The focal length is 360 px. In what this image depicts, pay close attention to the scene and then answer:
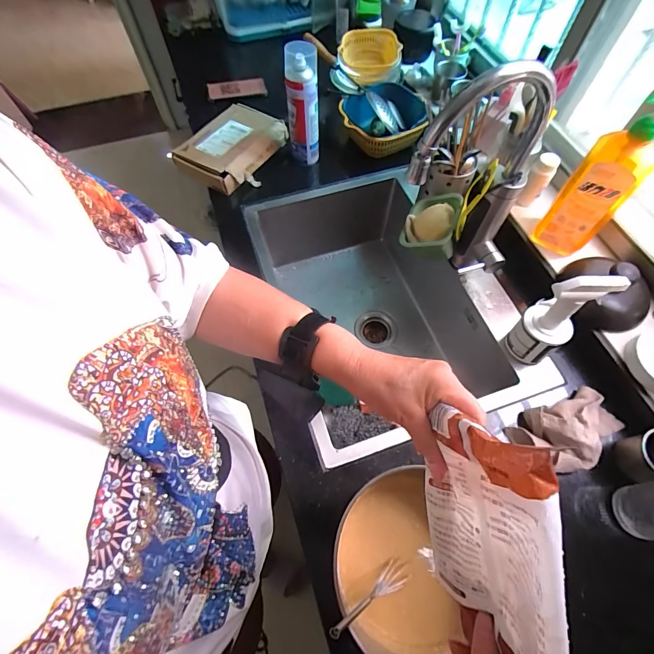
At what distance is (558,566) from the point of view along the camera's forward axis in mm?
196

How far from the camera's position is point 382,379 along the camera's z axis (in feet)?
1.04

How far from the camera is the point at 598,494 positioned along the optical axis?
0.60 meters

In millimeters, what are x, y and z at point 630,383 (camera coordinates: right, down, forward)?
(494, 93, 589)

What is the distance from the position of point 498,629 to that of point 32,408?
0.36 m

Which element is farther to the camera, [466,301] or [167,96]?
[167,96]

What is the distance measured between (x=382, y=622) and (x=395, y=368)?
0.36m

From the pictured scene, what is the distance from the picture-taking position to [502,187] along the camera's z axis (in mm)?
559

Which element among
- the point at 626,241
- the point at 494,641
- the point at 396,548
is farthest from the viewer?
the point at 626,241

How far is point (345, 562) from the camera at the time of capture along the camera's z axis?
1.563 ft

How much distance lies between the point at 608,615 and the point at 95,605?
24.94 inches

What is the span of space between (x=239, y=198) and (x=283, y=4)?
0.75 m

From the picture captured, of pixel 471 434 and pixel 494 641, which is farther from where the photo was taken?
pixel 494 641

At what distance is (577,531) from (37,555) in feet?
2.22

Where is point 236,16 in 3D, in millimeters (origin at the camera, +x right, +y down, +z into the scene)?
(-267, -916, 1065)

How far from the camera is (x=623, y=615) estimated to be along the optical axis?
1.587 feet

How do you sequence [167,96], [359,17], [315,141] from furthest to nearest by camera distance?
[167,96] → [359,17] → [315,141]

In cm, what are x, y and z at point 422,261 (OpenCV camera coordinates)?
(20.2, -13.9, 76.3)

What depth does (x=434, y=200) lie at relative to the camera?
722 mm

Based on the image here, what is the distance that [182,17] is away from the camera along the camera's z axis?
1131 mm

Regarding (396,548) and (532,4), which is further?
(532,4)

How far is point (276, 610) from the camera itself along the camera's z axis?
1.06 m

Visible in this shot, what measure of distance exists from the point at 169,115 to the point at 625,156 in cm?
206.5
